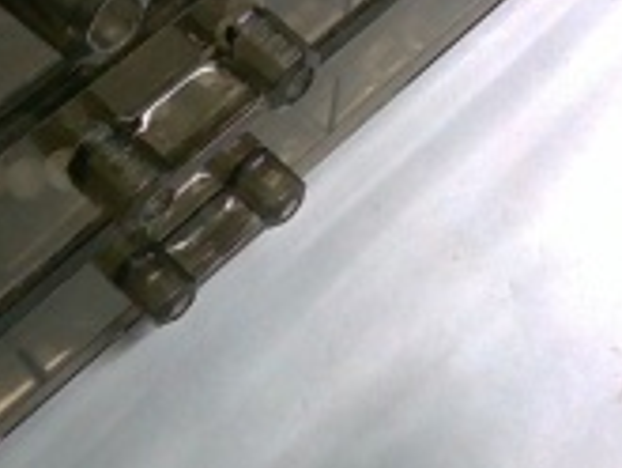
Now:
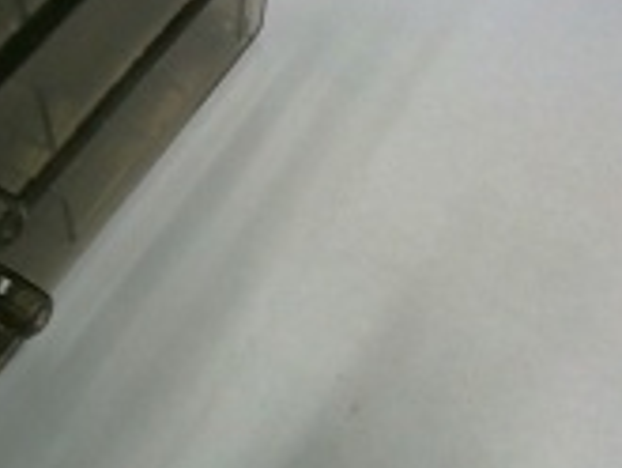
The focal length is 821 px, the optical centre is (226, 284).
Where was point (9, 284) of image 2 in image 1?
[262, 162]
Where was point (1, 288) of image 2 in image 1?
[253, 164]
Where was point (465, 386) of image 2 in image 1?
out of view
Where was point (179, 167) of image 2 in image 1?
[460, 72]
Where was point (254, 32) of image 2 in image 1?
out of view
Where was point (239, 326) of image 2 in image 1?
[502, 265]
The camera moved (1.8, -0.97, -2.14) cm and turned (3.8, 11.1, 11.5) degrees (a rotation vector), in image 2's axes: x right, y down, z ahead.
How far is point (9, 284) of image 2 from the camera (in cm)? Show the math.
Same point in image 1: (262, 162)
Lens distortion: small
With the camera's turn undone = (262, 162) rotated by (-3.8, -11.1, -11.5) degrees = (83, 227)
Shift in x = 83 − 9 = 74 px
Pixels from centre = 83 − 226 = -143 px
Depth = (focal length × move right − pixels from centre × move ahead) / shift = (821 × 1.8 − (-143) × (-2.14)) / 74 = (1477.8 − 306.02) / 74 = 1171.78 / 74 = 15.8 cm
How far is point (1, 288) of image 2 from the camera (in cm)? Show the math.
Same point in image 1: (253, 164)
Lens distortion: small
With the camera's turn undone = (253, 164) rotated by (-3.8, -11.1, -11.5) degrees = (75, 231)
Shift in x = 75 − 1 = 74 px
Pixels from centre = 75 − 226 = -151 px
Depth = (focal length × move right − pixels from centre × move ahead) / shift = (821 × 1.8 − (-151) × (-2.14)) / 74 = (1477.8 − 323.14) / 74 = 1154.66 / 74 = 15.6 cm
